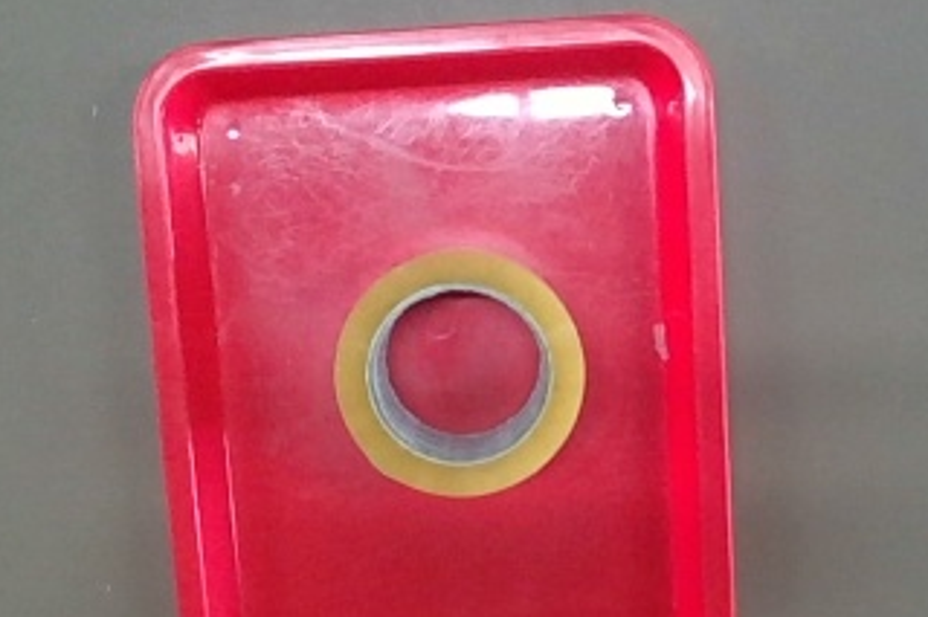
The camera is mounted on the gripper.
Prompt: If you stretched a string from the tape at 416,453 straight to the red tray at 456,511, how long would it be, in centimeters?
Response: Roughly 6.3 centimeters.

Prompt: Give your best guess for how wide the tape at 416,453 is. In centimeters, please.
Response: Roughly 11.2 centimeters.

